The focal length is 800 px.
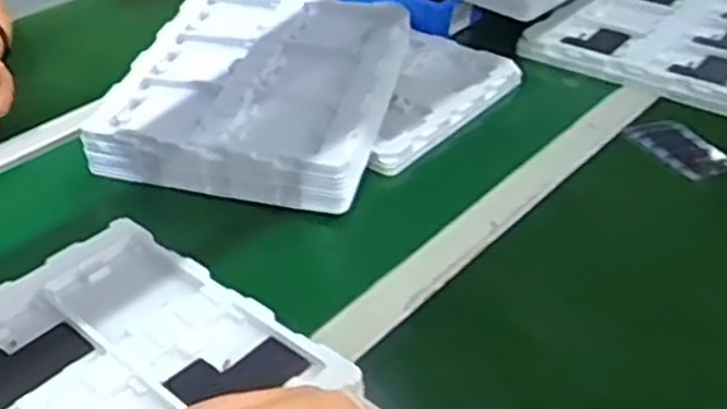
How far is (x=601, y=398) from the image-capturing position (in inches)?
24.49

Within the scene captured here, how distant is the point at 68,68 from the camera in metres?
1.148

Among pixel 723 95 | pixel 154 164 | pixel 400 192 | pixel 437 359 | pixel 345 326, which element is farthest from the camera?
pixel 723 95

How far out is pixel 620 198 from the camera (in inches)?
32.11

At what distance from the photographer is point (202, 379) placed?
0.586m

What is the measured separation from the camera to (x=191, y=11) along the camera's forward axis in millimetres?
1000

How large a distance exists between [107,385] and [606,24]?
831 millimetres

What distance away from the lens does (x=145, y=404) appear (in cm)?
56.0

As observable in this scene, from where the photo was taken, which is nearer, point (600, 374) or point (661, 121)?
point (600, 374)

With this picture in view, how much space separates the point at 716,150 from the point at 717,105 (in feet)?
0.325

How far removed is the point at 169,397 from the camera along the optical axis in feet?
1.848

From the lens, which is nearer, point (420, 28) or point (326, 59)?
point (326, 59)

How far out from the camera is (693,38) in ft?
3.530

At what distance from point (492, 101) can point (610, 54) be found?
17.3cm

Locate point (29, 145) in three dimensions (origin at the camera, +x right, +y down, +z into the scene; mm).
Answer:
(-348, -60, 798)

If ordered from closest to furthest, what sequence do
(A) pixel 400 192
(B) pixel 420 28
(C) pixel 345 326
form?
(C) pixel 345 326
(A) pixel 400 192
(B) pixel 420 28

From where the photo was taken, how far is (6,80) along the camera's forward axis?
2.790 feet

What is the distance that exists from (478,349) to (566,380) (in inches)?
2.51

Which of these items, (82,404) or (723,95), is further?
(723,95)

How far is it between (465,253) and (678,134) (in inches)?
13.00

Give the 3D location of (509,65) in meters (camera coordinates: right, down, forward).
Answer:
(0.174, -0.172, 1.013)

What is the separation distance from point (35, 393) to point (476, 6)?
0.765 m

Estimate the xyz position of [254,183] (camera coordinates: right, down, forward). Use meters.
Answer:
(-0.107, -0.020, 0.779)
